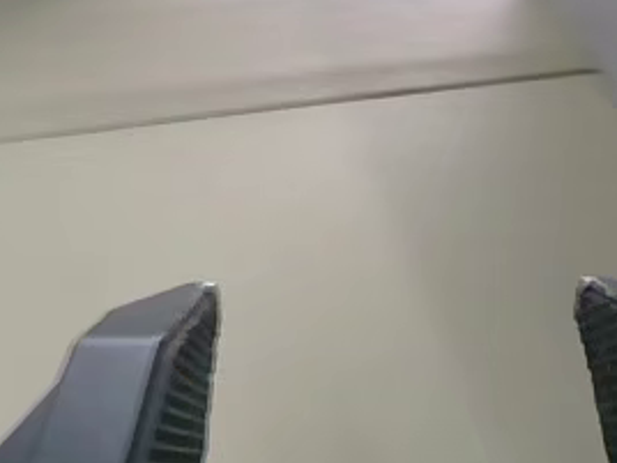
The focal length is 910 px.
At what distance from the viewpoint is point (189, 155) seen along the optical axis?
25.4 cm

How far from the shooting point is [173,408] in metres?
0.072

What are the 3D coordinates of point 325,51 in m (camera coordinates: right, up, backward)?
(0.005, 0.057, -0.288)

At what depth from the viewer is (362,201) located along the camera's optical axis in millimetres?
245

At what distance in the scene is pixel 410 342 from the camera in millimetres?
210

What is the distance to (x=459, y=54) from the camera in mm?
289

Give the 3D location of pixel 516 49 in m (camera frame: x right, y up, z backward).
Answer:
(0.066, 0.058, -0.292)

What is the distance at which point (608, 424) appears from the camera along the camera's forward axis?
0.092 meters

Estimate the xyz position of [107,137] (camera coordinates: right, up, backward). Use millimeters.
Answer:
(-57, 27, -258)

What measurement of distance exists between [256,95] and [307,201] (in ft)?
0.151

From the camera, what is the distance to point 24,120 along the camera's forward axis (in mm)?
261

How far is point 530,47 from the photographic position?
293mm

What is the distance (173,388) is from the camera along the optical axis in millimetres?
73
